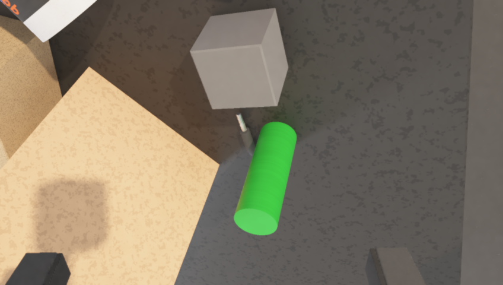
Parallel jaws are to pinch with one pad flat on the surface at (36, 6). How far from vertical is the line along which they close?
10°
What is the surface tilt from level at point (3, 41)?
90°
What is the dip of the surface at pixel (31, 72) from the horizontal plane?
90°
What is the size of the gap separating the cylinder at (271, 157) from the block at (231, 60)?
52 mm
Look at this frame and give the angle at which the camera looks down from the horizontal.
43°
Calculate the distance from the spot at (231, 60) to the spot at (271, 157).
90 mm
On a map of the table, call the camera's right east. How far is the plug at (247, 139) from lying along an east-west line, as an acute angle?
74°
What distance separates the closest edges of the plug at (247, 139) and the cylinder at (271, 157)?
7 mm
